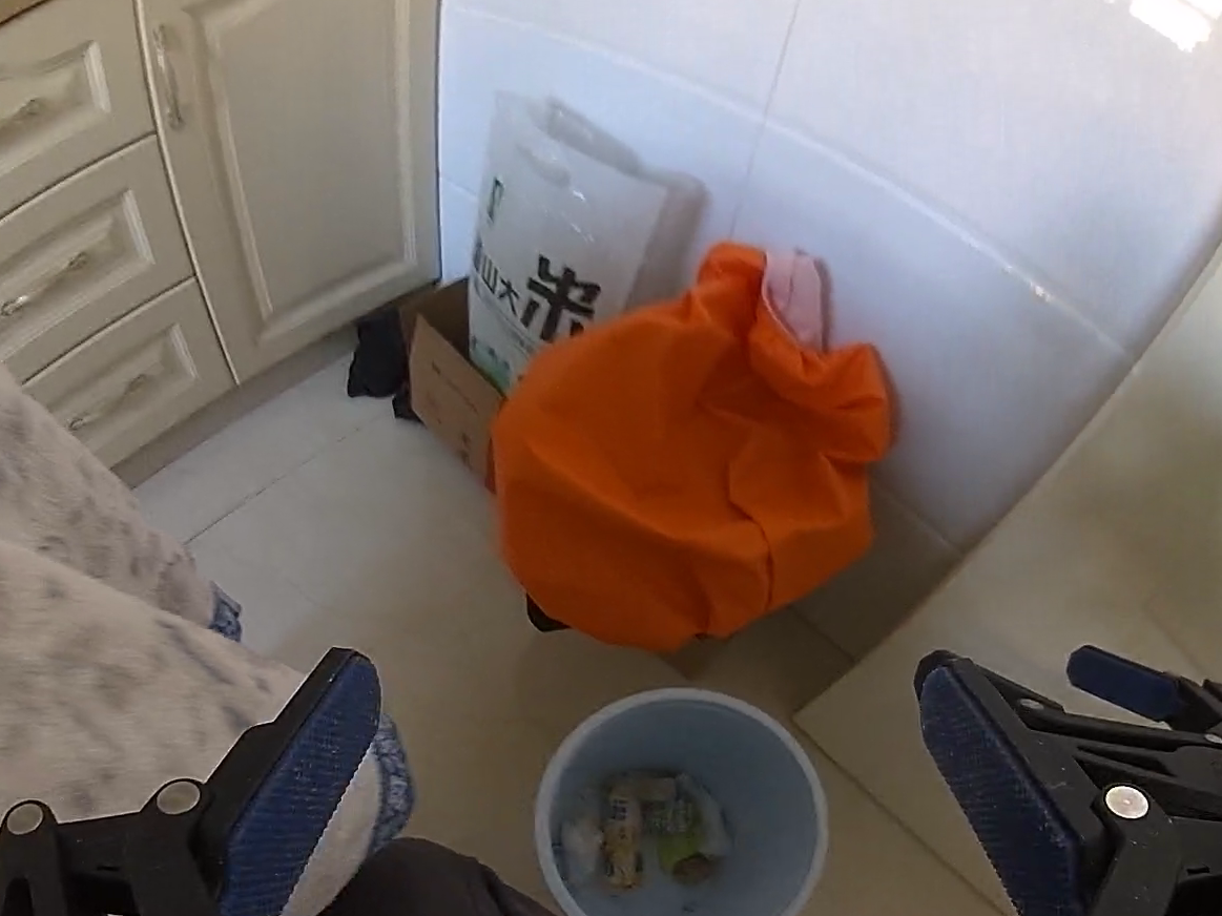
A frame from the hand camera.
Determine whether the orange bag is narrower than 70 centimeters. Yes.
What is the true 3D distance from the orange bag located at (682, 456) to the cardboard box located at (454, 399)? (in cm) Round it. Approximately 41 centimeters.
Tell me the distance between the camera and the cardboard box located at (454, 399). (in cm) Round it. Approximately 86 centimeters.
